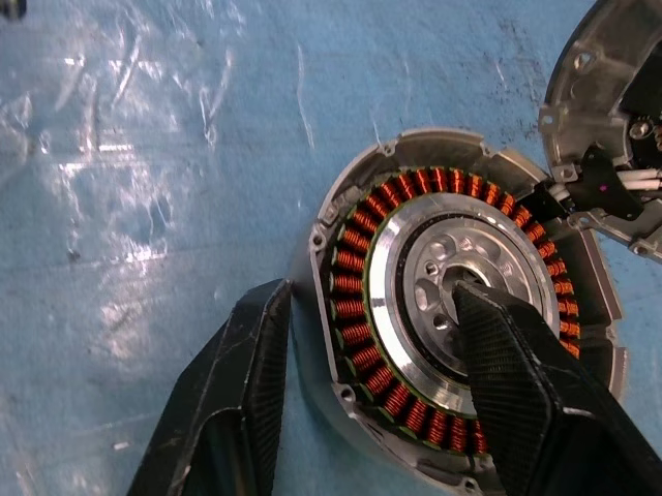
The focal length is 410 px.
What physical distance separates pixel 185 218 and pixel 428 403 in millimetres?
84

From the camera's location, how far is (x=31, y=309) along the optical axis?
9.9 centimetres

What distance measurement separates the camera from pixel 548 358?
0.222ft

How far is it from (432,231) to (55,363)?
102 millimetres

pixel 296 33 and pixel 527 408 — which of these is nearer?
pixel 527 408

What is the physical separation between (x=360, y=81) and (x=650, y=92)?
9.9 centimetres

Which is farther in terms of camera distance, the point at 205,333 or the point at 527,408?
the point at 205,333

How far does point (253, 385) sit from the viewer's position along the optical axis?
65 mm

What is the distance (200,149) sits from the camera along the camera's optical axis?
0.129 meters

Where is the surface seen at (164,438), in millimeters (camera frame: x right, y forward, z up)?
(-23, 58, -27)

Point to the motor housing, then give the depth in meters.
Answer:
(454, 311), 0.109 meters

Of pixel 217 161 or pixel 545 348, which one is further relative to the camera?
pixel 217 161

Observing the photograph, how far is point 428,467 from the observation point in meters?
0.095

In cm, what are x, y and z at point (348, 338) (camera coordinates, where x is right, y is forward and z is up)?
(0.6, 10.0, -2.2)

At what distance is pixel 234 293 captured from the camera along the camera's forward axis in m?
0.117

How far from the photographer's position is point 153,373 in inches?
4.04

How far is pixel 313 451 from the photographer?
0.367 feet

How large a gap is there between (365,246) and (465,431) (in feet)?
0.172
